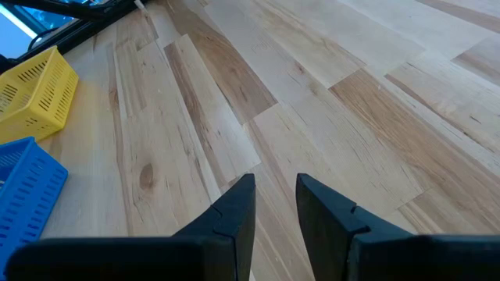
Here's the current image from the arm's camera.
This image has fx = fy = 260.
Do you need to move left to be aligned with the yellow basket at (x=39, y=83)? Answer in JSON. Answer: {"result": true}
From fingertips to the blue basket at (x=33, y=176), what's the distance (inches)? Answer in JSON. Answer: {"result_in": 11.3}
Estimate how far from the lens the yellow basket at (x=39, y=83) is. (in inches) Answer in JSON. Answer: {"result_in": 13.8}
